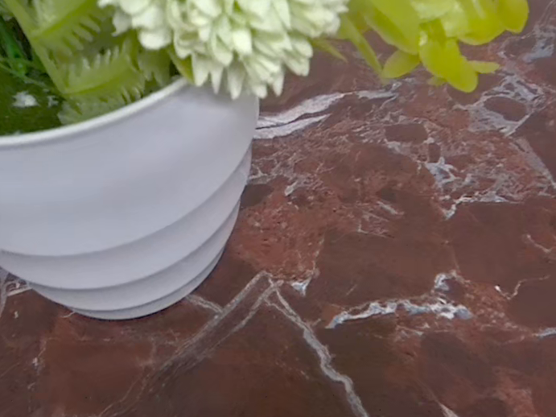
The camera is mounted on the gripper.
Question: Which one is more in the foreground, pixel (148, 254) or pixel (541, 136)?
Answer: pixel (148, 254)

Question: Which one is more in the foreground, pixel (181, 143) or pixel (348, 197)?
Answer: pixel (181, 143)

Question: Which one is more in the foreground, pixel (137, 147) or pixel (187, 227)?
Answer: pixel (137, 147)

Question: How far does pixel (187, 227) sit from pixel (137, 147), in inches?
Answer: 1.8

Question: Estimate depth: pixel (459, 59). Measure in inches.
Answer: 6.4

